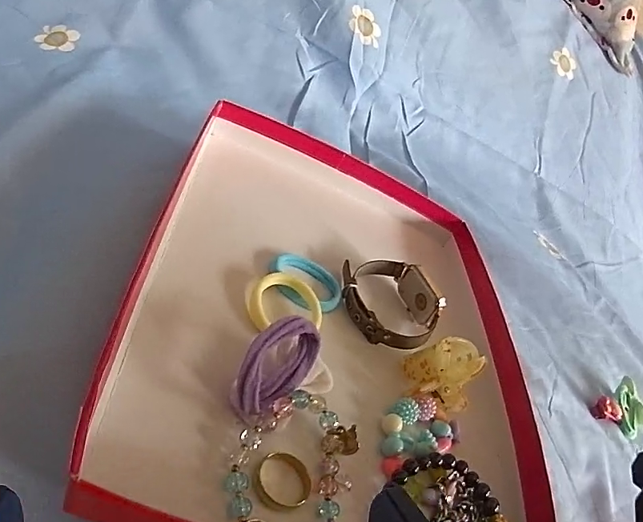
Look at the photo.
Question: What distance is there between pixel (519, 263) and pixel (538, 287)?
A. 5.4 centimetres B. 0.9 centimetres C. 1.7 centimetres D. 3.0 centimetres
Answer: D

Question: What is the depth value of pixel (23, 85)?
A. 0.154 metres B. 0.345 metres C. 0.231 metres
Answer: B

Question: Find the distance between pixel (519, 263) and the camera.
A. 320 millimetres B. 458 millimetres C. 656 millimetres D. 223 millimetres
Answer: B

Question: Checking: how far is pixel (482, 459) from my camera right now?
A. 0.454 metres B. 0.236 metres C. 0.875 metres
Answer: B

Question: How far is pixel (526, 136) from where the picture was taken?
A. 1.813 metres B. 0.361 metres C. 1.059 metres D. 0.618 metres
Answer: D

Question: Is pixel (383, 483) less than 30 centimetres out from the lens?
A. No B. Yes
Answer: B

